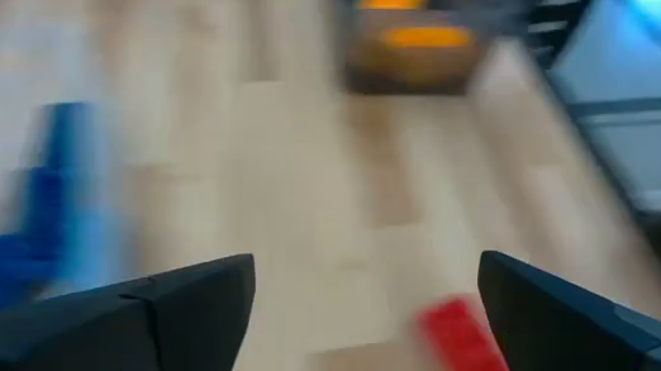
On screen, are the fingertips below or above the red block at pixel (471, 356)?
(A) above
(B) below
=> A
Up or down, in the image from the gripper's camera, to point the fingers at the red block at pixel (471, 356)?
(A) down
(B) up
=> A
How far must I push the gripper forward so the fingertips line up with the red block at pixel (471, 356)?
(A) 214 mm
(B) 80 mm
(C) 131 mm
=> B
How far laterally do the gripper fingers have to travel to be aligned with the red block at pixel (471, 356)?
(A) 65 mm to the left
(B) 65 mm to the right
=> B
